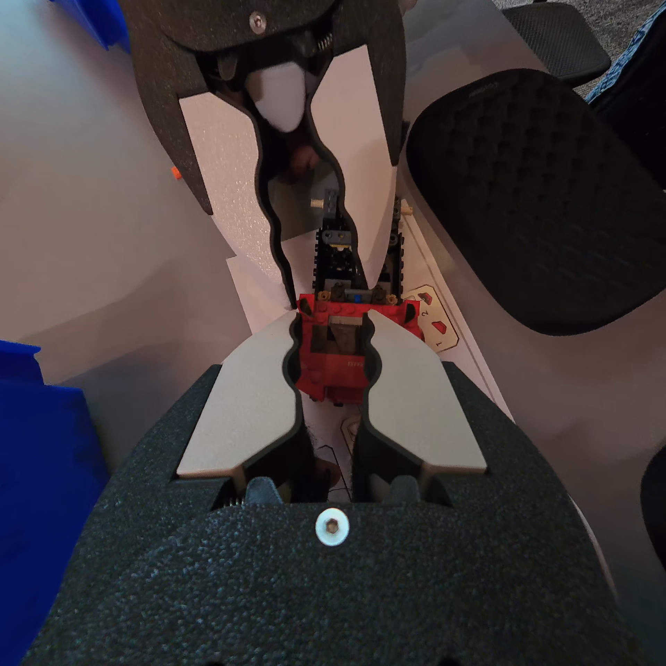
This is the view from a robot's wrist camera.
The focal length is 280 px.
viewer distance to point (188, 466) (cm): 6
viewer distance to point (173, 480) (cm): 6
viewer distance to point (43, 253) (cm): 19
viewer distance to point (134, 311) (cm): 18
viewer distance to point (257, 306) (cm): 18
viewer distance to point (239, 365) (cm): 9
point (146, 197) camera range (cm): 20
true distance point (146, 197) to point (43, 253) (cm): 8
